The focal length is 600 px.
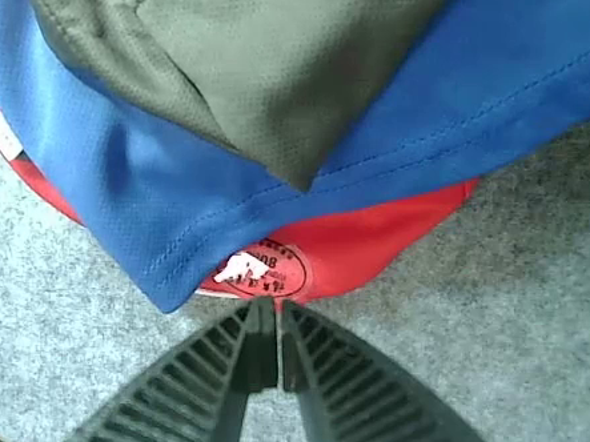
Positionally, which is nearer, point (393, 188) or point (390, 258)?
point (393, 188)

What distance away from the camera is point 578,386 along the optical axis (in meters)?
0.206

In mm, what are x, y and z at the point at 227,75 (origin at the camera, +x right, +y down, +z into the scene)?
(-16, -35, 144)

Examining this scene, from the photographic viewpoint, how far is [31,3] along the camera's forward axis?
0.518 feet

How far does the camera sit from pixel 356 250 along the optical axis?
21.0 centimetres

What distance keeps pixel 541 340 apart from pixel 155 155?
145 millimetres

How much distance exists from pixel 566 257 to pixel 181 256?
0.131 metres

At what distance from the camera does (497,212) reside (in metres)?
0.212

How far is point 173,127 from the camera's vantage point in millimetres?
177

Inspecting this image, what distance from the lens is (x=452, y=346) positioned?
0.220 m

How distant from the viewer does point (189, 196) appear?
192mm

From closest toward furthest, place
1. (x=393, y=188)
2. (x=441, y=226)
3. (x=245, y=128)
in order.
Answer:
1. (x=245, y=128)
2. (x=393, y=188)
3. (x=441, y=226)

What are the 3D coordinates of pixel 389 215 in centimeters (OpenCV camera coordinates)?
(3.2, -0.2, 20.5)

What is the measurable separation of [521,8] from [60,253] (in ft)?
0.695

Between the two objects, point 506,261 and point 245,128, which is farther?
point 506,261

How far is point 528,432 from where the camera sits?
212mm

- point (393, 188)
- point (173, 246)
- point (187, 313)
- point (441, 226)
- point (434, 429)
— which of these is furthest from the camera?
point (187, 313)

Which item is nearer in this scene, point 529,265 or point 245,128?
point 245,128

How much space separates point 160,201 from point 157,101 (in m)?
0.044

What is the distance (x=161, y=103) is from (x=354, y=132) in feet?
0.168

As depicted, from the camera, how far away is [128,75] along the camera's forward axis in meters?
0.158

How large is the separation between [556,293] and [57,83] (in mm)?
175

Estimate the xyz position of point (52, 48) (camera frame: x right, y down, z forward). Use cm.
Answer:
(-6.8, -4.9, 17.1)
